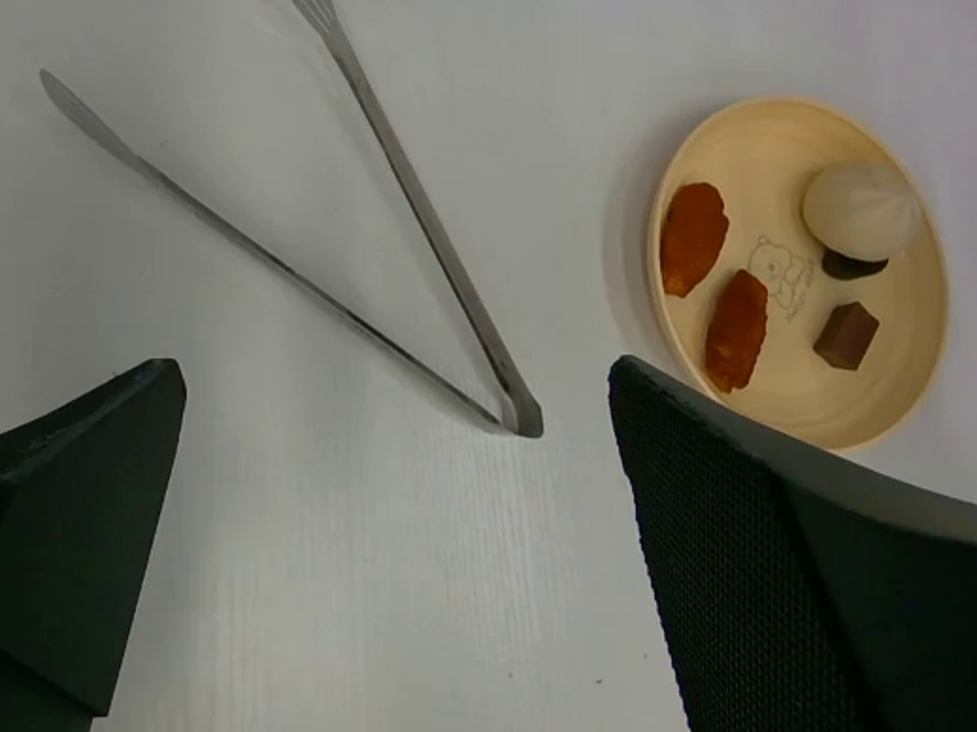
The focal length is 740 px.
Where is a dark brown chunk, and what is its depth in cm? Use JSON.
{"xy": [847, 336], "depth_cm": 40.7}
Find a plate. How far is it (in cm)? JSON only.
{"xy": [759, 148], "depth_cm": 42.6}
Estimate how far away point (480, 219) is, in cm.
38.0
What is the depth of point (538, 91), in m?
0.40
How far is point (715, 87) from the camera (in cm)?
43.6
